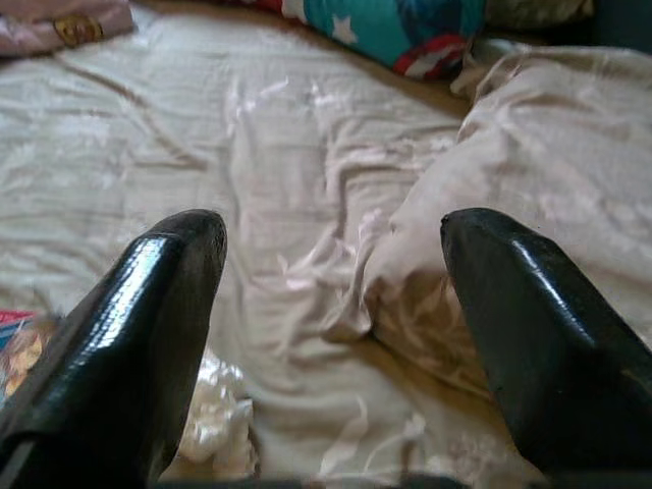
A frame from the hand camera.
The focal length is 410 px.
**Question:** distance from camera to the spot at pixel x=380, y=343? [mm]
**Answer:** Approximately 406 millimetres.

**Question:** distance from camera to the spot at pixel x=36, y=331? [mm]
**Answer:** Approximately 372 millimetres.

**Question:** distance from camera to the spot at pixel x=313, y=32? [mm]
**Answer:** Approximately 865 millimetres.

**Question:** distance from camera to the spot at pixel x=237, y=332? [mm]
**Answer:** Approximately 407 millimetres.

